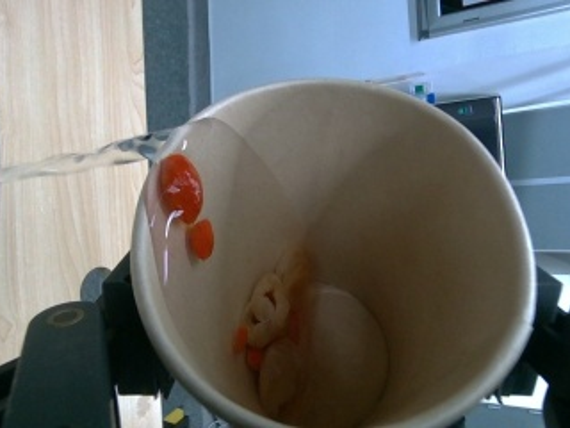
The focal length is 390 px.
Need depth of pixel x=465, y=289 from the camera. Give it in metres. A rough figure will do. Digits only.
0.08
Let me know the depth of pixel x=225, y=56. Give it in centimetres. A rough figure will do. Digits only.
160
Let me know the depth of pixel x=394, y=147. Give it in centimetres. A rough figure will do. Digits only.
10
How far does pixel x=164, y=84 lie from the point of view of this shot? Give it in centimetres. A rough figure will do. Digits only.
145
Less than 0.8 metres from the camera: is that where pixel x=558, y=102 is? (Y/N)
N.
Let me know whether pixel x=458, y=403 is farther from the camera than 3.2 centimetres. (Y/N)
Y.
